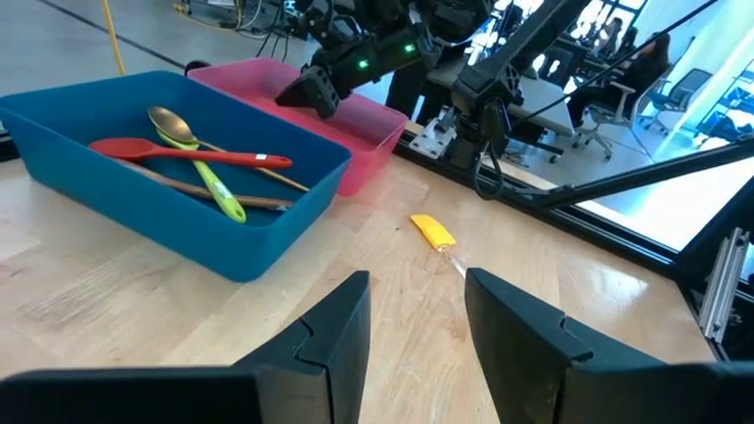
> Sideways distance, fingertips to the gold spoon at pixel (169, 123) (inches)? Number only. Count left as positive.
9.7
> How far in front of the end effector tip, along its axis, is the gold spoon at pixel (169, 123) (inches)? Number only.
13.2
> how much do we shift the wrist sideways to center the fingers on the yellow spatula at pixel (436, 233)
[inches] Number only. Use signs: + is left.
-2.1
> For the gripper to line up with the gold spoon at pixel (169, 123), what vertical move in the end effector's frame is needed (inches)? Number only. Count up as positive.
0.3
> How far must the jaws travel forward to reach the level of the yellow spatula at pixel (436, 233) (inches)? Number only.
12.4
